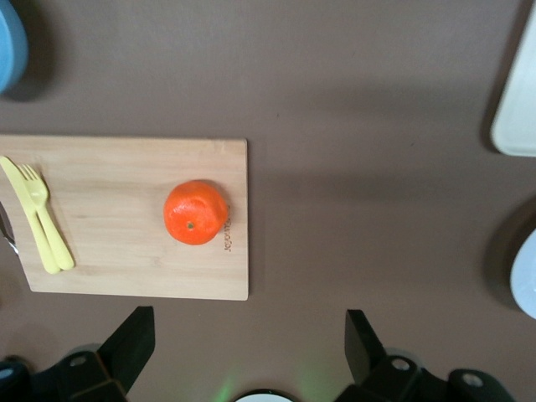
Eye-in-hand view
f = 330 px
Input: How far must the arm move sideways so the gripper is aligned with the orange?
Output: 0.073 m left.
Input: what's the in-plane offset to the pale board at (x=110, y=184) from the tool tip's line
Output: 0.193 m left and 0.066 m up.
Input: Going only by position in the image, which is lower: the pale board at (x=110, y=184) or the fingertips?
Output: The fingertips.
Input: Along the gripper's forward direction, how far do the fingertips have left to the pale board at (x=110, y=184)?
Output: Roughly 0.252 m.
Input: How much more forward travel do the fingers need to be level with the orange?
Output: Roughly 0.204 m.
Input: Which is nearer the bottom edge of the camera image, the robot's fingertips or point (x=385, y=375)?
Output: Point (x=385, y=375).
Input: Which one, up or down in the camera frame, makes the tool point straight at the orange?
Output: Up.
